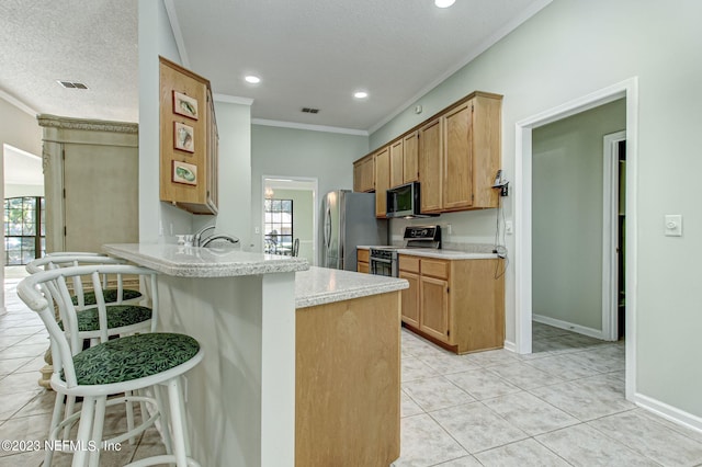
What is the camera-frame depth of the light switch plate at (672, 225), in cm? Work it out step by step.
Opposite edges: (673, 214), (673, 237)
Physical size across the view: about 12.7 cm
Size in pixels = 237 - 214 = 23 px
Focal length: about 340 px
Depth = focal length * physical size / size in pixels = 340 * 12.7 / 23 = 187.7 cm
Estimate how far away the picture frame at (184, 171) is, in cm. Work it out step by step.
Opposite edges: (171, 172), (197, 172)
Physical size across the view: about 18.4 cm
Size in pixels = 197 - 171 = 26 px
Depth = focal length * physical size / size in pixels = 340 * 18.4 / 26 = 240.6 cm
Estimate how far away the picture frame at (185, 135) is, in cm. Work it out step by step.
Opposite edges: (183, 123), (183, 151)
Physical size across the view: about 20.3 cm
Size in pixels = 151 - 123 = 28 px
Depth = focal length * physical size / size in pixels = 340 * 20.3 / 28 = 246.5 cm
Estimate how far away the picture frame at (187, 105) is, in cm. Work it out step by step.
Opposite edges: (173, 90), (197, 119)
Physical size across the view: about 27.7 cm
Size in pixels = sqrt((197 - 173)^2 + (119 - 90)^2) = 38 px
Depth = focal length * physical size / size in pixels = 340 * 27.7 / 38 = 247.8 cm
